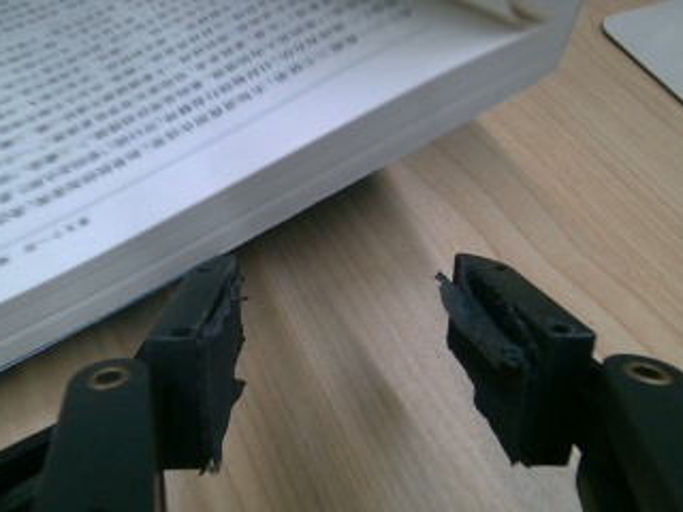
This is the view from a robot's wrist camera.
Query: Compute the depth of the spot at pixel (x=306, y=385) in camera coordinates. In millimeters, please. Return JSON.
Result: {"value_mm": 122}
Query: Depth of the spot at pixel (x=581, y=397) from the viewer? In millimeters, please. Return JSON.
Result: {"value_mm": 73}
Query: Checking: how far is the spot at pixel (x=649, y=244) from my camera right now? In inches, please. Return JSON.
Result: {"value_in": 6.4}
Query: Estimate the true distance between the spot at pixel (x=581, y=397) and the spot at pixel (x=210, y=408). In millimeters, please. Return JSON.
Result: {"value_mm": 56}
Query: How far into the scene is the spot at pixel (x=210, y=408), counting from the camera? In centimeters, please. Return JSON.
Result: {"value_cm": 6.9}
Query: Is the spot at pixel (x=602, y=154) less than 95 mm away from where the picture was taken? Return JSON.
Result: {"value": false}
